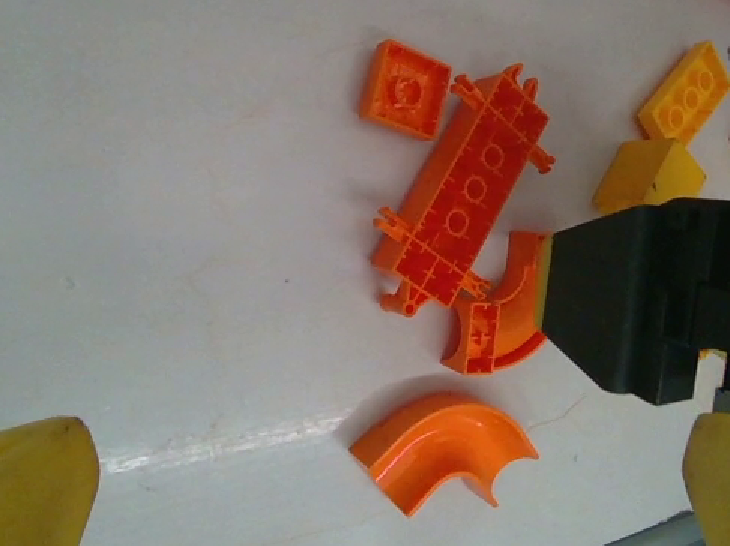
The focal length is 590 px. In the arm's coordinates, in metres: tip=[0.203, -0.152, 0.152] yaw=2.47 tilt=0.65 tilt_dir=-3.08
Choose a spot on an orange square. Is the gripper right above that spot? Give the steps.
Orange square: pixel (406, 89)
Spot straight below the gripper: (201, 317)
Offset right in the image: about 0.082 m
Offset up in the image: about 0.087 m
Image right, in the arm's axes = (cos(yaw), sin(yaw)) = (cos(2.47), sin(2.47)) = (-0.783, 0.622)
Image up, in the arm's axes = (-sin(yaw), cos(yaw)) = (-0.622, -0.783)
Move = offset right * image right + offset up * image up = 0.082 * (-0.783, 0.622) + 0.087 * (-0.622, -0.783) = (-0.118, -0.017) m
New position = tip + move = (0.203, -0.152) + (-0.118, -0.017) = (0.085, -0.169) m
Distance to move = sqrt((-0.118)^2 + (-0.017)^2) = 0.119 m
Lined up (within 0.02 m)? 0.119 >= 0.02, so no
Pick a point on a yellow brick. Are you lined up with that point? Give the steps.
Yellow brick: pixel (651, 171)
Spot straight below the gripper: (201, 317)
Offset right in the image: about 0.206 m
Offset up in the image: about 0.054 m
Image right, in the arm's axes = (cos(yaw), sin(yaw)) = (cos(2.47), sin(2.47)) = (-0.783, 0.622)
Image up, in the arm's axes = (-sin(yaw), cos(yaw)) = (-0.622, -0.783)
Move = offset right * image right + offset up * image up = 0.206 * (-0.783, 0.622) + 0.054 * (-0.622, -0.783) = (-0.195, 0.086) m
New position = tip + move = (0.203, -0.152) + (-0.195, 0.086) = (0.008, -0.066) m
Distance to move = sqrt((-0.195)^2 + 0.086^2) = 0.213 m
Lined up (within 0.02 m)? 0.213 >= 0.02, so no
